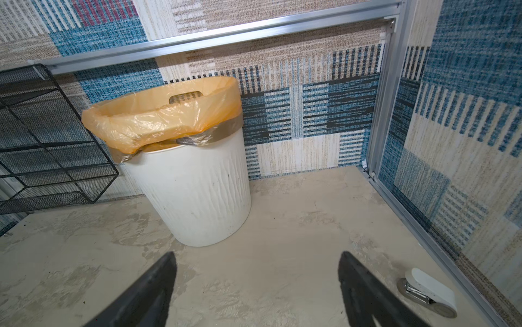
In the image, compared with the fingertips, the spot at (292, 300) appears lower.
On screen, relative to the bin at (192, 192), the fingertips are lower.
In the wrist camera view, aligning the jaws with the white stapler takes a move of 250 millimeters right and 193 millimeters down.
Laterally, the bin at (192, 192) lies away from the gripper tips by 116 millimeters left.
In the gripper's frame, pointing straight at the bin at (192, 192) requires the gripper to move down.
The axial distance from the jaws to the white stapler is 92 millimeters.
